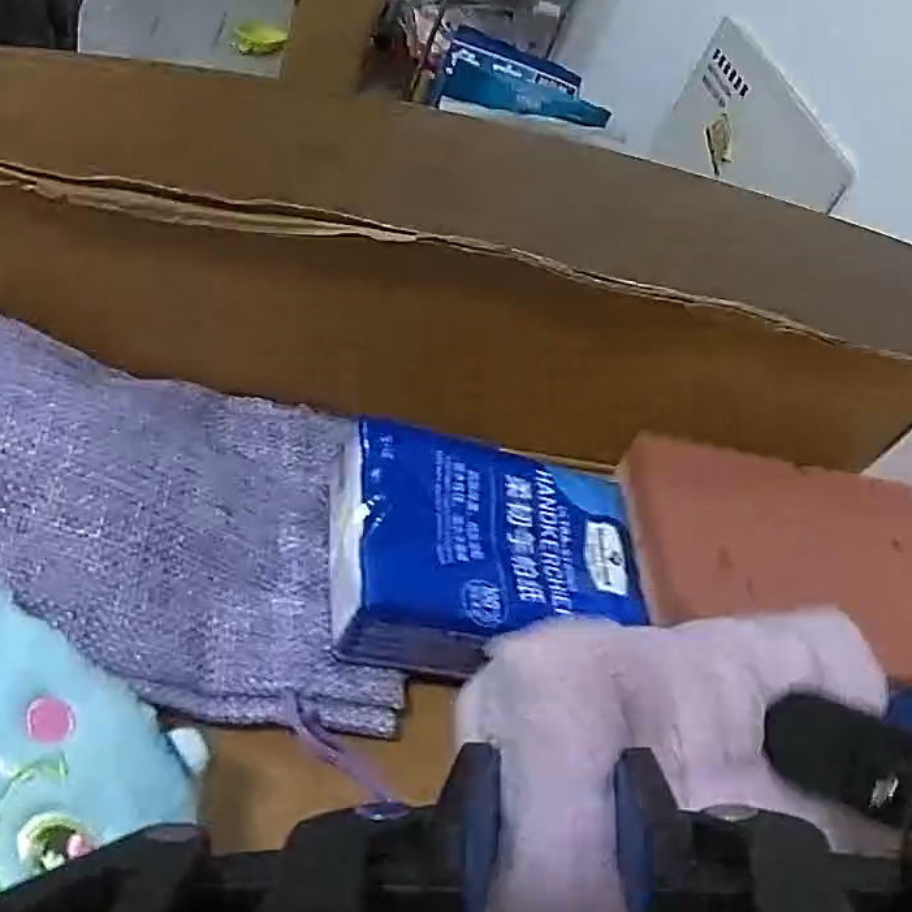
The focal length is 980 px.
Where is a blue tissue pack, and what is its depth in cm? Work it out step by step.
Location: (491, 547)
Endpoints: (332, 534), (643, 599)
Size in pixels = sqrt((643 - 332)**2 + (599 - 534)**2) = 318 px
Physical size ~ 7.3 cm
Distance from the camera = focal length * physical size / size in pixels = 980 * 7.3 / 318 = 22.5 cm
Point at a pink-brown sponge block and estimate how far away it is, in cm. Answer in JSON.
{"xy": [789, 547], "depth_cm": 25.1}
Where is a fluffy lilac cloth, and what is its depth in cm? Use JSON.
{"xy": [660, 692], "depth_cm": 15.8}
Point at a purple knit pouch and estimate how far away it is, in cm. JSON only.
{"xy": [72, 495], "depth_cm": 17.2}
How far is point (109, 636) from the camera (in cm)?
16.9
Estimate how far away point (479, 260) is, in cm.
22.1
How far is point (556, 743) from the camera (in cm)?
14.4
